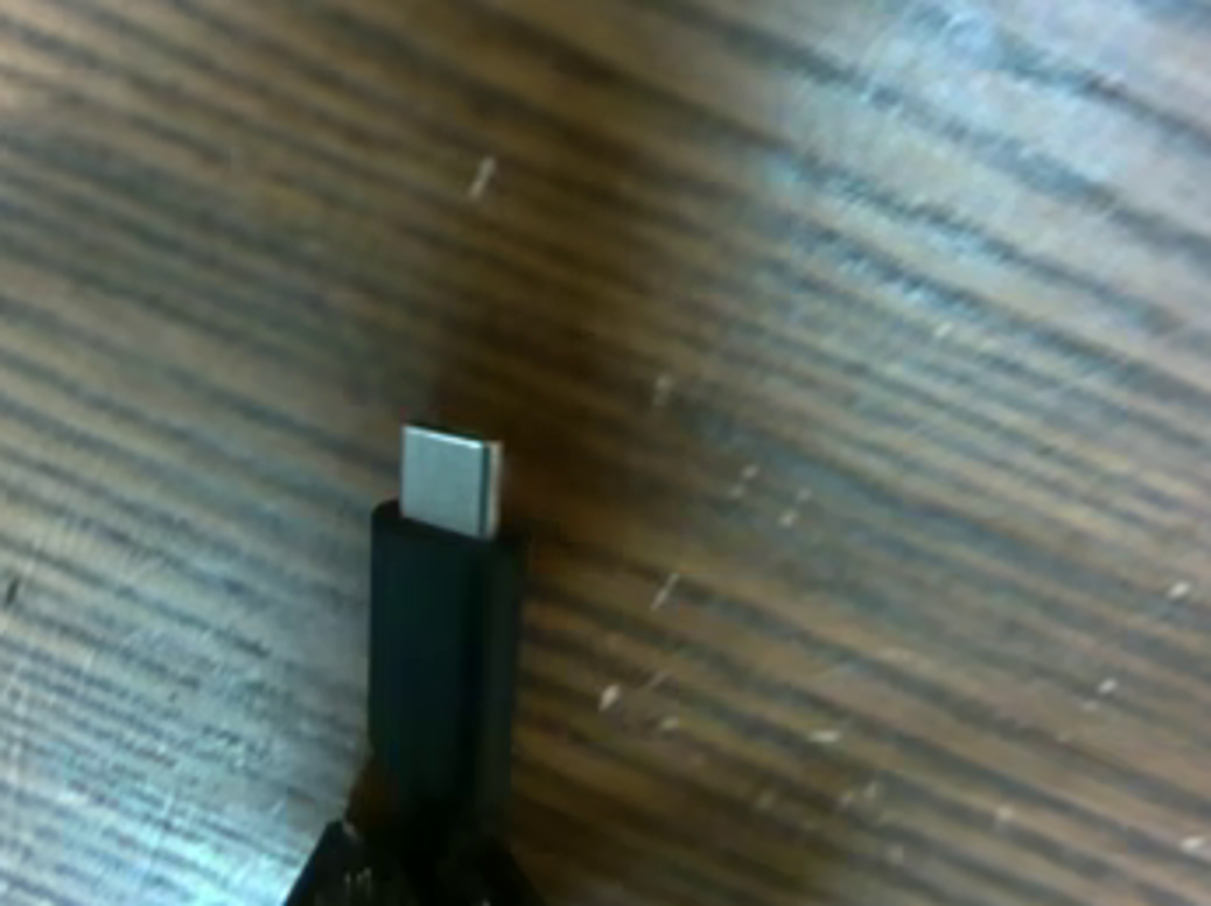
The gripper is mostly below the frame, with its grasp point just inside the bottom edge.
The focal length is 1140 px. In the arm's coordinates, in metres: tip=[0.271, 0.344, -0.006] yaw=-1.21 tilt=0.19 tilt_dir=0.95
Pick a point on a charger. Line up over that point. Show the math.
Charger: at (439, 669)
Going straight down, the gripper lands at: (445, 865)
Offset right in the picture ≈ 0.001 m
Offset up in the picture ≈ 0.021 m
Picture right, in the arm's axes = (cos(yaw), sin(yaw)) = (cos(-1.21), sin(-1.21)) = (0.353, -0.936)
Picture up, in the arm's axes = (-sin(yaw), cos(yaw)) = (0.936, 0.353)
Move = offset right × picture right + offset up × picture up = 0.001 × (0.353, -0.936) + 0.021 × (0.936, 0.353) = (0.020, 0.006) m
New position = tip + move = (0.271, 0.344) + (0.020, 0.006) = (0.291, 0.350) m
Length of the move = √(0.020² + 0.006²) = 0.021 m
Lined up before moving (within 0.02 m)? 0.021 ≥ 0.02, so no
